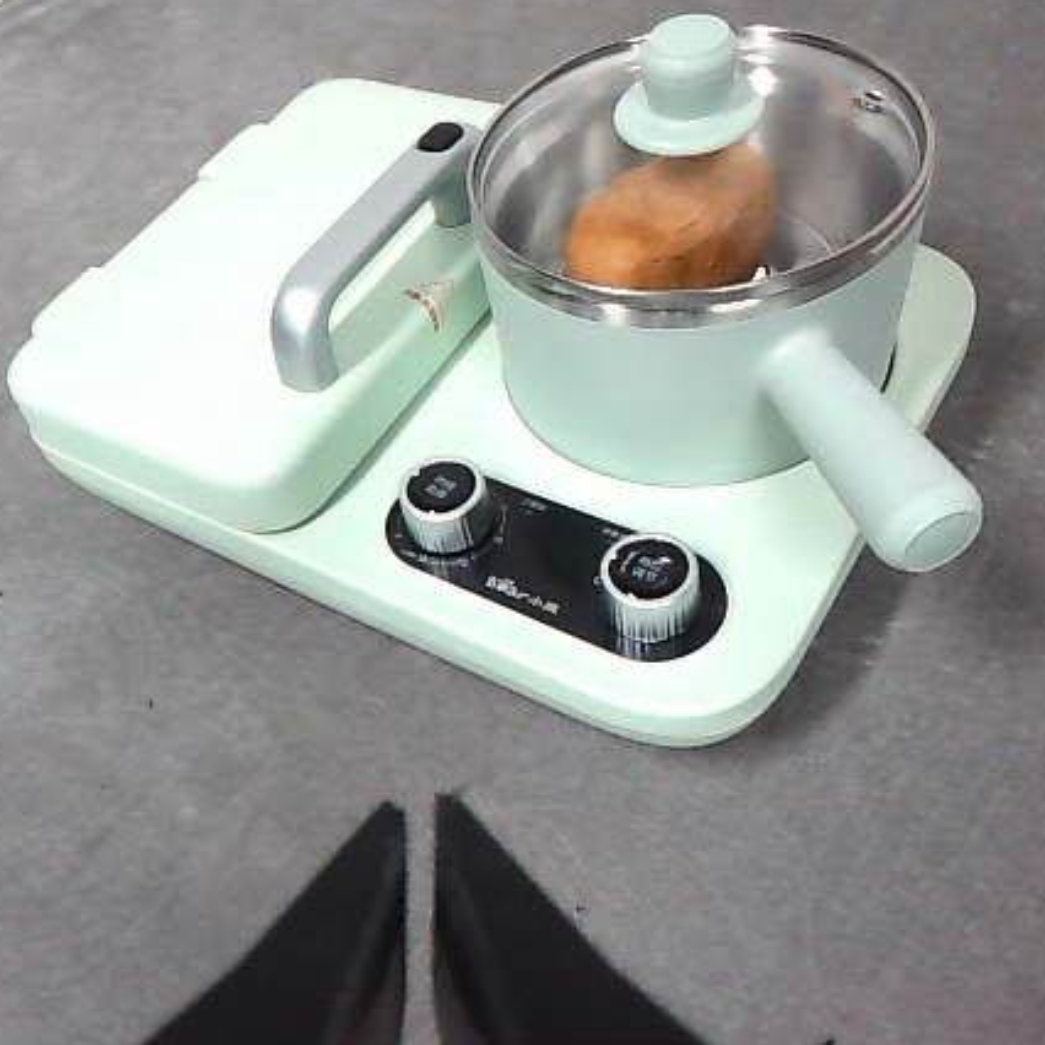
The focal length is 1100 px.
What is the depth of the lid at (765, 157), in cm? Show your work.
Physical span ~ 15.3 cm
Opposite edges: (473, 206), (931, 130)
Span in pixels = sqrt((931 - 473)**2 + (206 - 130)**2) = 464 px
Depth = focal length * physical span / span in pixels = 1100 * 15.3 / 464 = 36.3 cm
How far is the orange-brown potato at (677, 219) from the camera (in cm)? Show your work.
Physical span ~ 7.1 cm
Opposite edges: (570, 233), (772, 208)
Span in pixels = sqrt((772 - 570)**2 + (233 - 208)**2) = 204 px
Depth = focal length * physical span / span in pixels = 1100 * 7.1 / 204 = 38.3 cm
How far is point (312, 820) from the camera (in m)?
0.423
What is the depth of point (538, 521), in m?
0.418
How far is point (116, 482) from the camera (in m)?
0.479
